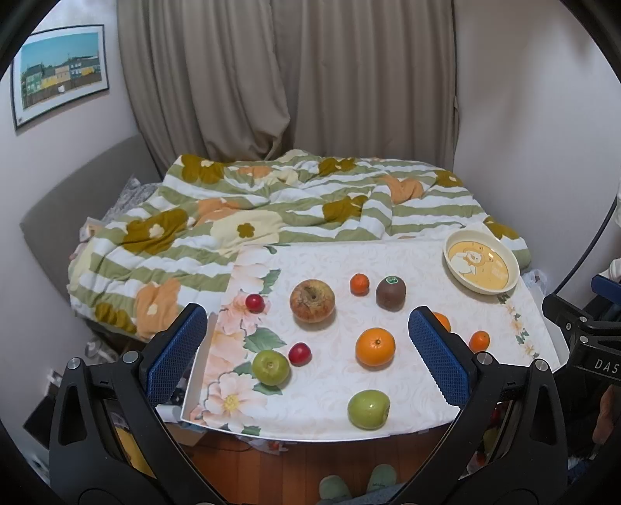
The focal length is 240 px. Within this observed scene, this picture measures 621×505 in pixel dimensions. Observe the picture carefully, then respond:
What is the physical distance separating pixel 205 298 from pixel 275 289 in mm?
344

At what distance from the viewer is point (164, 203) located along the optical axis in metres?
1.00

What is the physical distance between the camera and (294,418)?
256 mm

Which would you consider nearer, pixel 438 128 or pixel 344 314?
pixel 344 314

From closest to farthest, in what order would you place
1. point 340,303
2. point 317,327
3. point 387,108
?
point 317,327, point 340,303, point 387,108

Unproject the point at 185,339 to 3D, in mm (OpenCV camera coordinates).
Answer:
(-52, 43, 85)

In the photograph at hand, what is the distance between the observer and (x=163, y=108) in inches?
46.88

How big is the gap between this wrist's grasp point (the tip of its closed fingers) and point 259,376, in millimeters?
221

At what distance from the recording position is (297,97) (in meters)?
1.27

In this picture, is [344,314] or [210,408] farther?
[344,314]

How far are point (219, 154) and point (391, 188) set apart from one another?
42.34 inches

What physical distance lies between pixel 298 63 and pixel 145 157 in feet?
3.89

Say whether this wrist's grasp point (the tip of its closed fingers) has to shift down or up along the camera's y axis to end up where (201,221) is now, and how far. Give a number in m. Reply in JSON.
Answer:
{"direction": "up", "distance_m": 0.102}

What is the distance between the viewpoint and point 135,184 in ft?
3.81

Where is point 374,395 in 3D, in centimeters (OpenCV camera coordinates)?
(8.0, 19.4, 24.1)

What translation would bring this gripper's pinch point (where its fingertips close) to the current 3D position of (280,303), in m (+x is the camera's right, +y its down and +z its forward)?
(-0.053, 0.084, 0.289)

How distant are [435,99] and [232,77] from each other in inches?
50.53

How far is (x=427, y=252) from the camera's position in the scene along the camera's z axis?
1.619 ft

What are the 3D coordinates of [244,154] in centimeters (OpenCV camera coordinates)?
(-41.2, -53.3, 142.3)

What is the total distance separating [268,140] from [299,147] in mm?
214

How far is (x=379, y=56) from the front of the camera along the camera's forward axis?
107.7cm

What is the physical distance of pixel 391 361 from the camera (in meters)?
0.31

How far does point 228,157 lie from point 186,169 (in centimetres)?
40.3

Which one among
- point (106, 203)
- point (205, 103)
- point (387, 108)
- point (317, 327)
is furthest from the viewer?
point (387, 108)

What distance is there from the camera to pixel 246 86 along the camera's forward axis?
113.5 cm

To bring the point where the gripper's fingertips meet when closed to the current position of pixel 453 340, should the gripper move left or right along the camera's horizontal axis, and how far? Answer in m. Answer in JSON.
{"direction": "right", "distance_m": 0.059}

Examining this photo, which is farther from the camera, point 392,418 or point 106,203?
point 106,203
